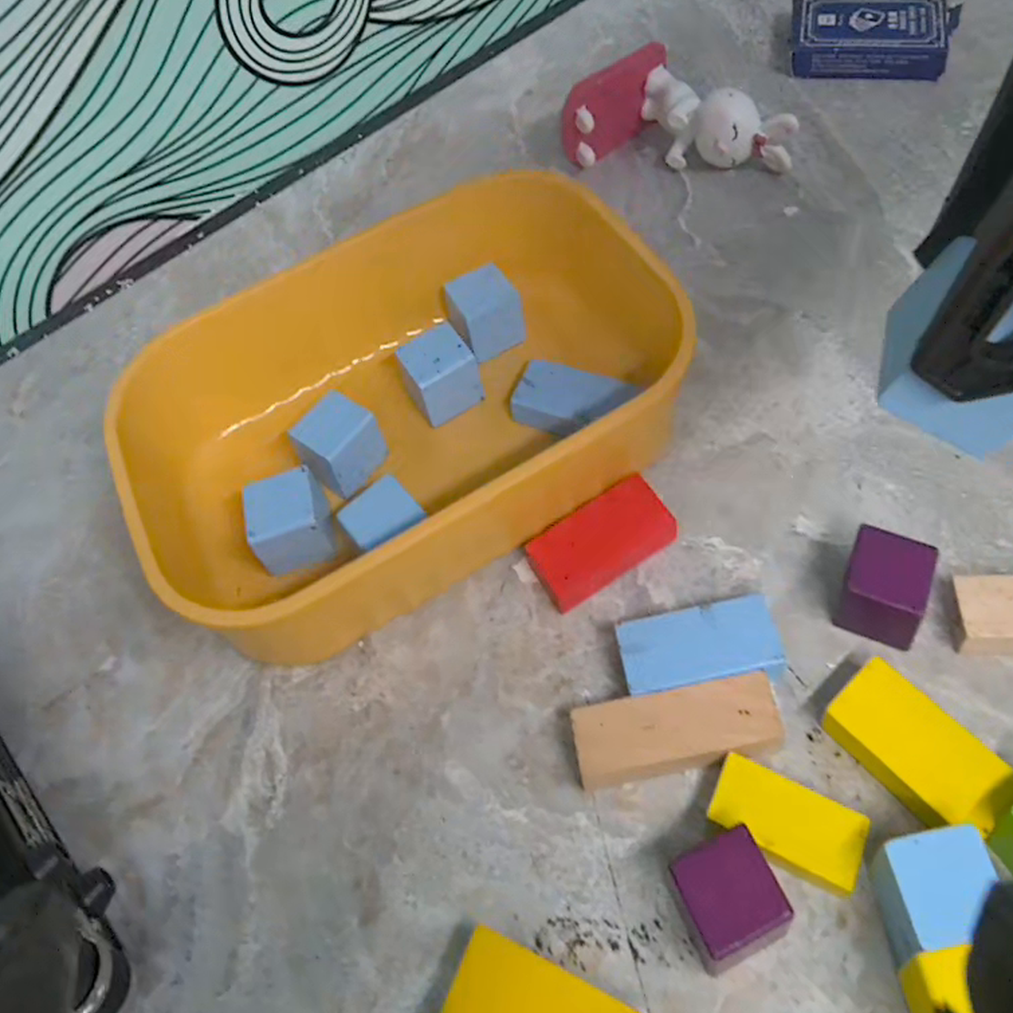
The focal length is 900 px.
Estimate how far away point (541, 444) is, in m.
0.43
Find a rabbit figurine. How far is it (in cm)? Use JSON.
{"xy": [725, 126], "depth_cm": 50.8}
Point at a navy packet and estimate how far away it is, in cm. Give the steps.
Position in the image: (870, 36)
Endpoints: (789, 38), (951, 38)
Size in the image = 951 − 789 = 162 px
True size ≈ 9.6 cm
Depth = focal length × true size / size in the image = 900 × 9.6 / 162 = 53.3 cm
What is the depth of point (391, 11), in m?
0.62
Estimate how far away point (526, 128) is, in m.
0.59
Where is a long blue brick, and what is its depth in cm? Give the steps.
Position in the image: (698, 642)
Endpoints: (621, 659), (779, 633)
Size in the image = √((779 − 621)² + (659 − 633)²) = 160 px
True size ≈ 6.1 cm
Depth = focal length × true size / size in the image = 900 × 6.1 / 160 = 34.3 cm
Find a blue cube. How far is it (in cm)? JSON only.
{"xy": [933, 884], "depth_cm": 27.7}
